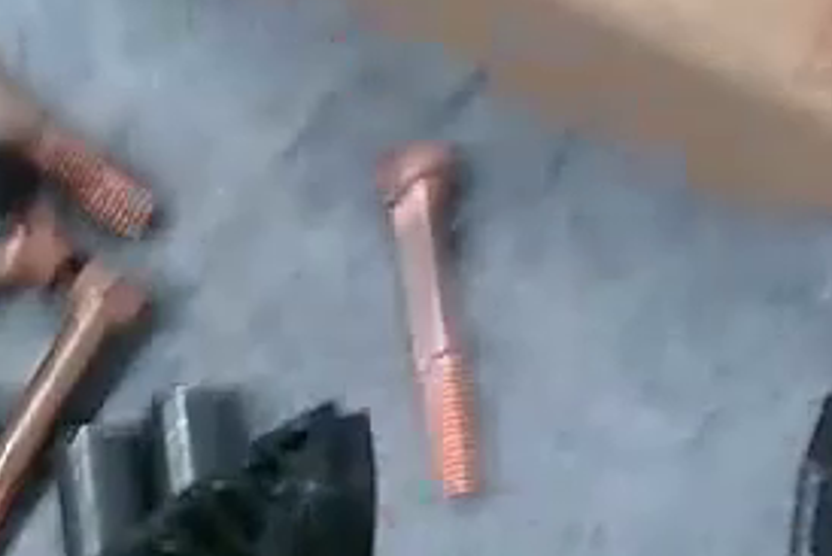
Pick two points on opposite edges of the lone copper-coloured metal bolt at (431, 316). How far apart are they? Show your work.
Real span: about 7.1 cm
Endpoints: (417, 144), (447, 495)
Span in pixels = sqrt((447 - 417)^2 + (495 - 144)^2) = 352 px
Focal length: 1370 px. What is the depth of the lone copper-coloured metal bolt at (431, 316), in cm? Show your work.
Depth = focal length * real span / span in pixels = 1370 * 7.1 / 352 = 27.6 cm
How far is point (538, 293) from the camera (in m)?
0.287
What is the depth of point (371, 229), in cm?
28.7
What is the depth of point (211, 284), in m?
0.283
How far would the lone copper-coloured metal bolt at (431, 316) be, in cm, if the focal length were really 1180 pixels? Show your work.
Depth = focal length * real span / span in pixels = 1180 * 7.1 / 352 = 23.8 cm
